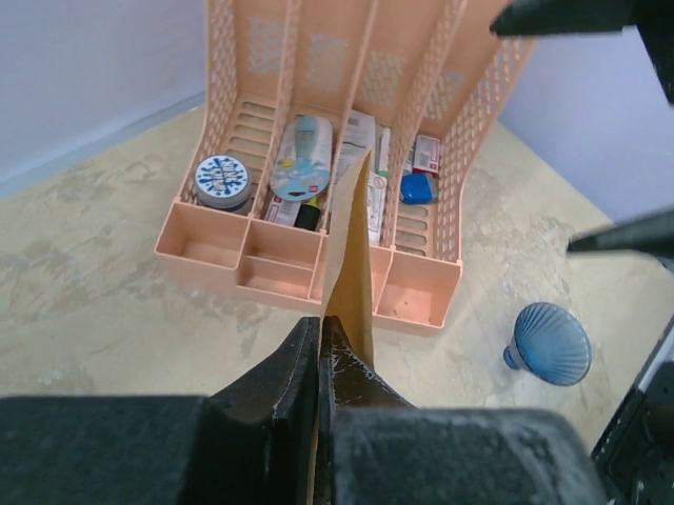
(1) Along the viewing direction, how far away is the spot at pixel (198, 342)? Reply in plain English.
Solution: The depth of the spot at pixel (198, 342) is 46.3 cm.
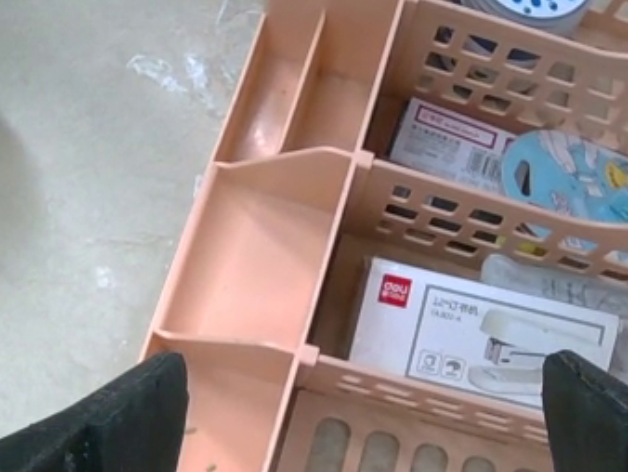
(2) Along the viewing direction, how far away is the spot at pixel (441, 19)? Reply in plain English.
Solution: The depth of the spot at pixel (441, 19) is 32.2 cm.
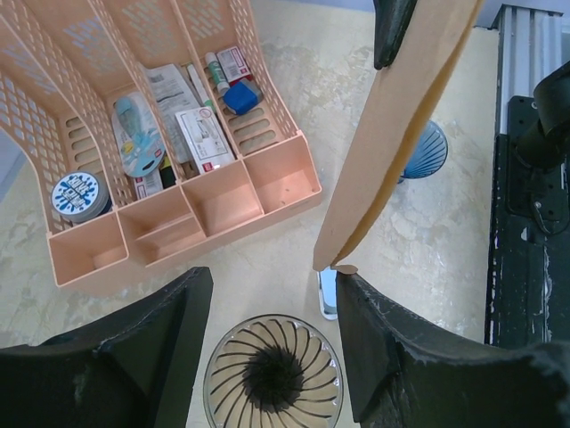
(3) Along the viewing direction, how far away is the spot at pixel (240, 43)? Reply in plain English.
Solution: The depth of the spot at pixel (240, 43) is 54.7 cm.
